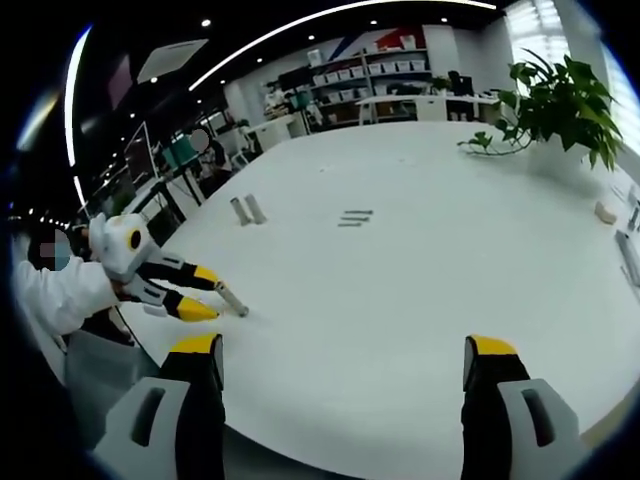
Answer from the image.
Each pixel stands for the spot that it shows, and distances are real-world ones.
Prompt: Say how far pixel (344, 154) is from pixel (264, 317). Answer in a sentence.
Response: That's roughly 22.2 inches.

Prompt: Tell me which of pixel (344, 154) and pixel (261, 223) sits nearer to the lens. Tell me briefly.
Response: Pixel (261, 223), I think.

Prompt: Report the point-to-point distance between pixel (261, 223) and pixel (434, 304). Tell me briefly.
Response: Roughly 14.4 inches in a straight line.

